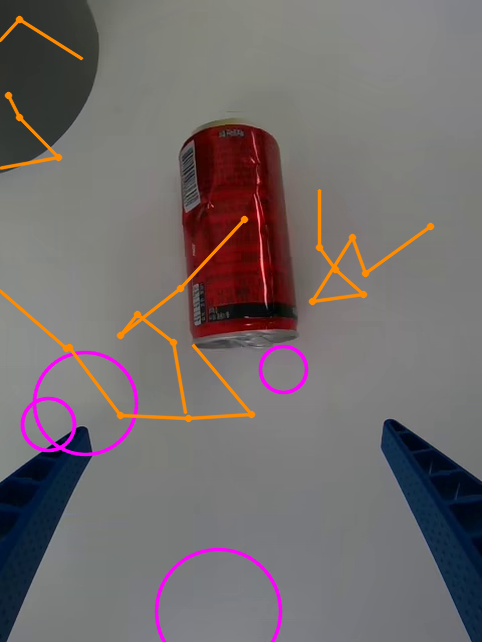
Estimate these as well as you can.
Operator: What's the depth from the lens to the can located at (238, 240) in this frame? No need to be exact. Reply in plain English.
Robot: The depth is 177 mm.
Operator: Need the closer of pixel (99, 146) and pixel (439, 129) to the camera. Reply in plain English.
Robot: I'd say pixel (439, 129).
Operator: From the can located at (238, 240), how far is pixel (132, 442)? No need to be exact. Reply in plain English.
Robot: I'd say 129 mm.
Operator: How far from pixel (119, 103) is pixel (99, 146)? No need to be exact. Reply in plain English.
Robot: approx 31 mm
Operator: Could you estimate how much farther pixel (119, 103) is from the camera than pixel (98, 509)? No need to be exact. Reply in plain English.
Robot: Pixel (119, 103) is farther by 34 mm.
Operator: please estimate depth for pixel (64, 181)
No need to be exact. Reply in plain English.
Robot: Looks like 256 mm.
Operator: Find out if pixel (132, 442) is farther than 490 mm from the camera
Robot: No
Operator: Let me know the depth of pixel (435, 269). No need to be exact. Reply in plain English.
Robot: That's 204 mm.
